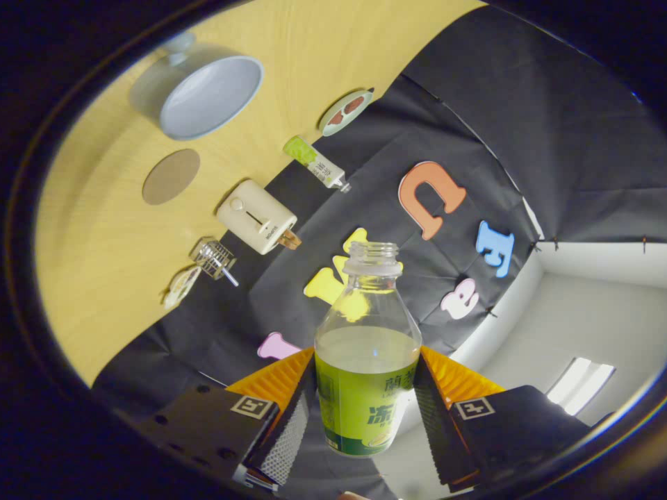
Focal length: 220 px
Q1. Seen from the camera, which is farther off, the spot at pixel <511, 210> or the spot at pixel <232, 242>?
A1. spot at pixel <511, 210>

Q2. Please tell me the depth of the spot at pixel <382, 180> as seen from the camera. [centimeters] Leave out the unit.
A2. 78.6

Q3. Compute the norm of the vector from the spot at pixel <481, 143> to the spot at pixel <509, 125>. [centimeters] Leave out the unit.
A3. 25.6

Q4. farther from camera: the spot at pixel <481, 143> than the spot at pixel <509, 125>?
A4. Yep

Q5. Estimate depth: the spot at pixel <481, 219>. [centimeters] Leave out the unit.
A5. 91.3

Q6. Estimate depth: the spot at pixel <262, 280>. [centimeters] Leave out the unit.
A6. 80.3

